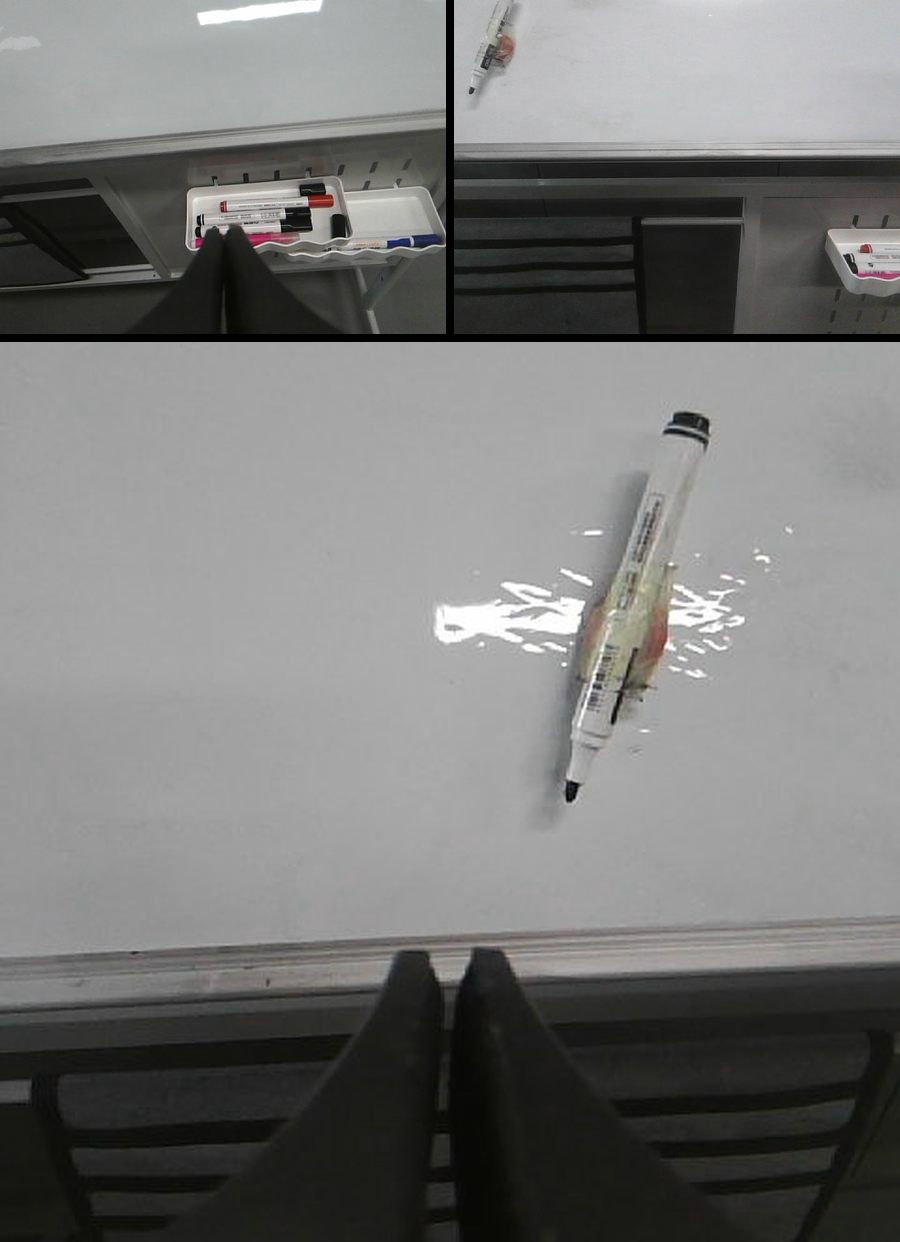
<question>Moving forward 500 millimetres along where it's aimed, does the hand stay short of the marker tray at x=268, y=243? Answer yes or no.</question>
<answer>no</answer>
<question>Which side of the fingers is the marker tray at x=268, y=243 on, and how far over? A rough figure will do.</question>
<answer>52 millimetres to the right</answer>
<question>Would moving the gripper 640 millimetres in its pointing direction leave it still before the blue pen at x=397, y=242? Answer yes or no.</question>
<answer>no</answer>
